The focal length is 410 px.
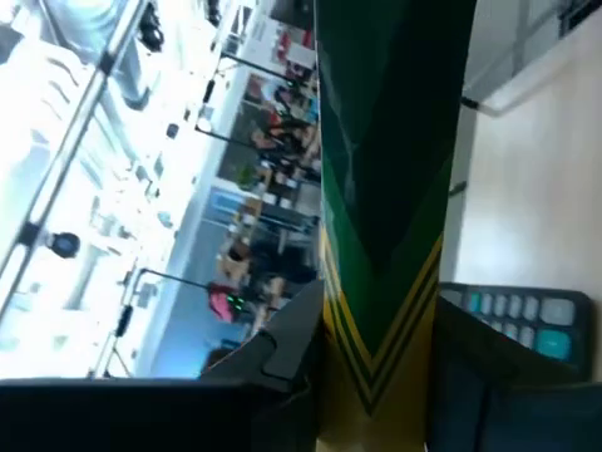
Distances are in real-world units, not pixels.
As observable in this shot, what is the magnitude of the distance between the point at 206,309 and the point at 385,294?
4045 millimetres

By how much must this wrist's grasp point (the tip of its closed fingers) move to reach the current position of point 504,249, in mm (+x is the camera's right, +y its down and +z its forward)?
(168, 1, 249)

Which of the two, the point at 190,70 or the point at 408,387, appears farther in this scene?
the point at 190,70

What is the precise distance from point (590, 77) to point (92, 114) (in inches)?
148.21

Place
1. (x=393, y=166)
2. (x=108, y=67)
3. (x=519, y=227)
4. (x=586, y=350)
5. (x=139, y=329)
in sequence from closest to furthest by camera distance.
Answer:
(x=393, y=166)
(x=586, y=350)
(x=519, y=227)
(x=108, y=67)
(x=139, y=329)

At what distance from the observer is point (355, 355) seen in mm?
72

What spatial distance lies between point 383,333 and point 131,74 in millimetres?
4291

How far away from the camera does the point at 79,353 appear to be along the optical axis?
12.395ft

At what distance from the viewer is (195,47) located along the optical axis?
4.172 meters

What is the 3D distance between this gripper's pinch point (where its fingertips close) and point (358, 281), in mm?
42

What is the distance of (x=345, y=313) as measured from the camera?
72 millimetres

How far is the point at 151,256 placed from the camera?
4.010 meters

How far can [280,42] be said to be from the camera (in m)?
4.167

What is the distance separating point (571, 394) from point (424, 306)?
31mm

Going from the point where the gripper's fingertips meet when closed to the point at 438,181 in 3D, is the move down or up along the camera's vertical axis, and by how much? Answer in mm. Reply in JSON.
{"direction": "up", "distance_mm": 27}

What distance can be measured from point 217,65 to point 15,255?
244.7 centimetres

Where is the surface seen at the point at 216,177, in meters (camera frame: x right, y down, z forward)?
(-0.829, -0.478, 4.113)

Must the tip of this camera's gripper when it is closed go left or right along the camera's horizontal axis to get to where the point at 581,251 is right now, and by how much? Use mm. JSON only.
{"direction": "right", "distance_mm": 182}

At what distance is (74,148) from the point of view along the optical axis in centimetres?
337.4

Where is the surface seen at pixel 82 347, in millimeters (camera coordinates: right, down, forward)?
(-1965, 1094, 3800)

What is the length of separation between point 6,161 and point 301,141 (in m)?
2.356

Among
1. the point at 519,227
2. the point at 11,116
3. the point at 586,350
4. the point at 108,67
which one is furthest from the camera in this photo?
the point at 108,67

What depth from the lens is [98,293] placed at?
3907mm

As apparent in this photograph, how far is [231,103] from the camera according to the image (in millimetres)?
4146

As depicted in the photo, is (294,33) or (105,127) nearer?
(105,127)

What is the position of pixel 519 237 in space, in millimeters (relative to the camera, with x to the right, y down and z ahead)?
(193, 10, 343)

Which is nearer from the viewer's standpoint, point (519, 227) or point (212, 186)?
point (519, 227)
